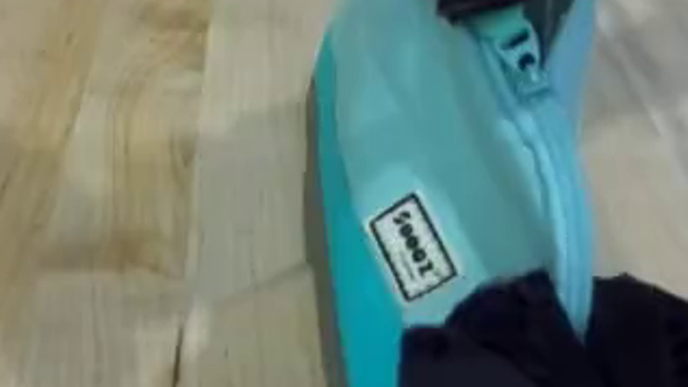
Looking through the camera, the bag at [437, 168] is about 22.6 centimetres away.
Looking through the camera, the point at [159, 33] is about 36.4 centimetres away.
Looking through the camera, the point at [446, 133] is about 22.7 centimetres away.
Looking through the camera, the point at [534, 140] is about 20.5 centimetres away.
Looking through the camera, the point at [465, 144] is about 22.0 centimetres away.
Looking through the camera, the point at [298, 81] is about 36.0 centimetres away.
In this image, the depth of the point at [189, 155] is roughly 30.9 centimetres.
